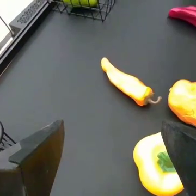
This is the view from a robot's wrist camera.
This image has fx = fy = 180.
Q1. Are the gripper fingertips closer than 100 mm to the curved orange pepper seen at (127, 88)? Return a boolean.
A1. false

